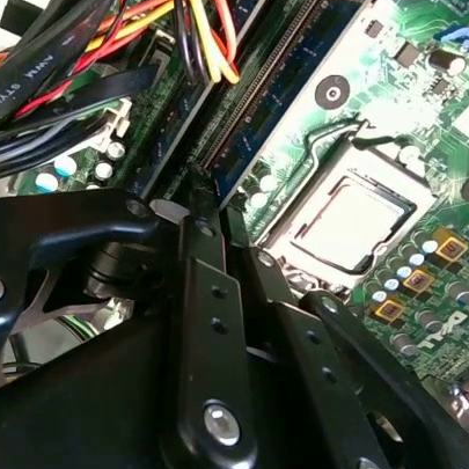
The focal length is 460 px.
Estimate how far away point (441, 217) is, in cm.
18.4
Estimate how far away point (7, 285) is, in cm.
7.3
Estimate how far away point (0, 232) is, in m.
0.083
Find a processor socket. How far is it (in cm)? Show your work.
Pixel: (363, 203)
Edge pixels: (307, 272), (394, 163)
Apparent size = √((394 − 307)² + (272 − 163)²) = 139 px
Real size ≈ 5.3 cm
Depth = focal length × real size ÷ apparent size = 460 × 5.3 ÷ 139 = 17.5 cm
